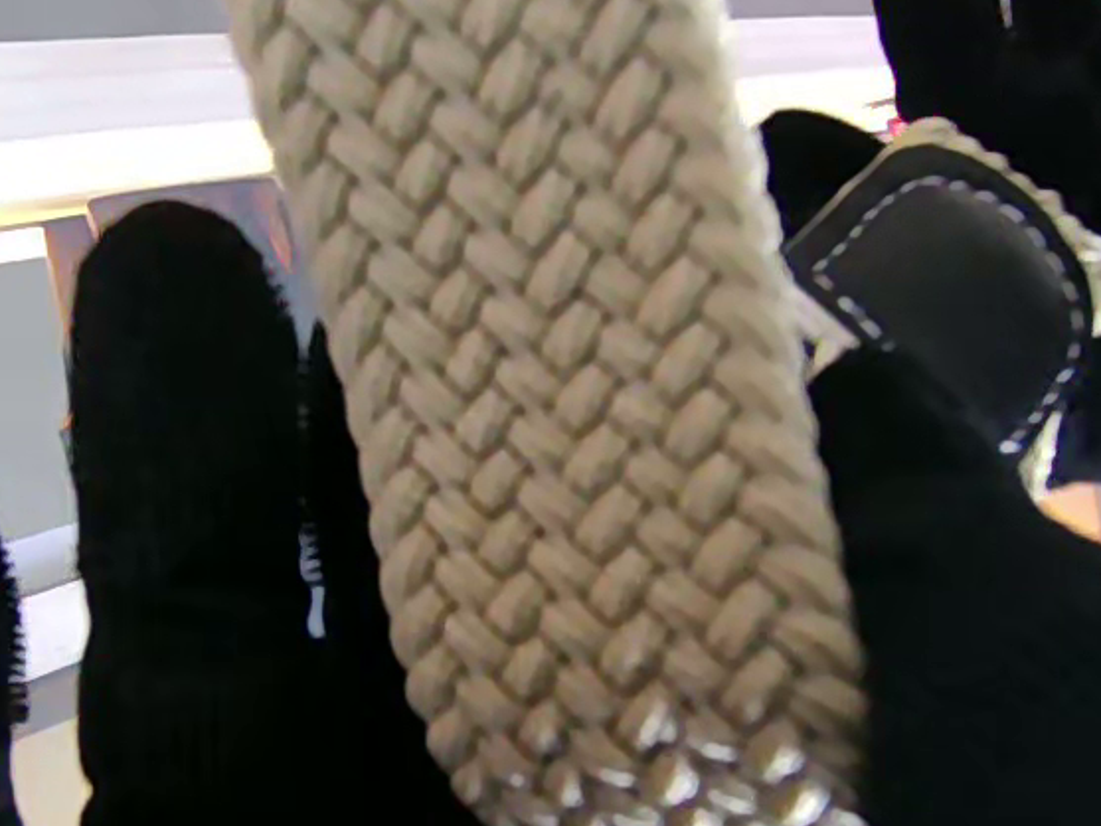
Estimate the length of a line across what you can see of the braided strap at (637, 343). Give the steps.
Physical size: about 3.0 cm
Edge pixels: (351, 412), (793, 307)
Apparent size = sqrt((793 - 351)^2 + (412 - 307)^2) = 454 px
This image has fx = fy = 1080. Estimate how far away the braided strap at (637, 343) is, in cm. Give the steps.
Distance = focal length * physical size / apparent size = 1080 * 3.0 / 454 = 7.1 cm
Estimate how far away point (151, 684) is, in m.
0.083
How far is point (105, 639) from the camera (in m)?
0.085
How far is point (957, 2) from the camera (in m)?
0.201
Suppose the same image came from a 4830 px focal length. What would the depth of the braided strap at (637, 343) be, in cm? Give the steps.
Distance = focal length * physical size / apparent size = 4830 * 3.0 / 454 = 31.9 cm
